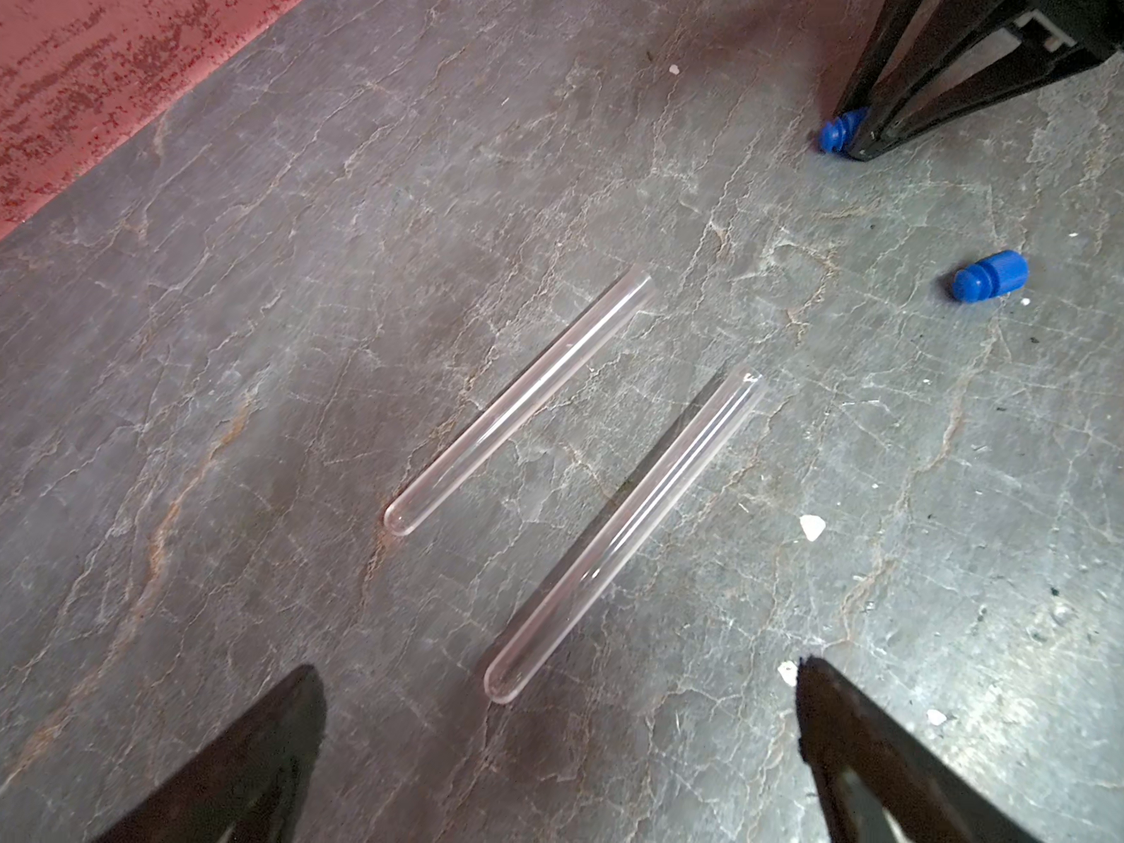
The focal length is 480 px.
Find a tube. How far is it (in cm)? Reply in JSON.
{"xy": [652, 499], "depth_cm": 19.0}
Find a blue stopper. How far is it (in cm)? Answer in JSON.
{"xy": [996, 275], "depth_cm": 18.6}
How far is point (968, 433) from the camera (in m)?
0.180
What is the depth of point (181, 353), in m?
0.257
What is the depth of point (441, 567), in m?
0.195
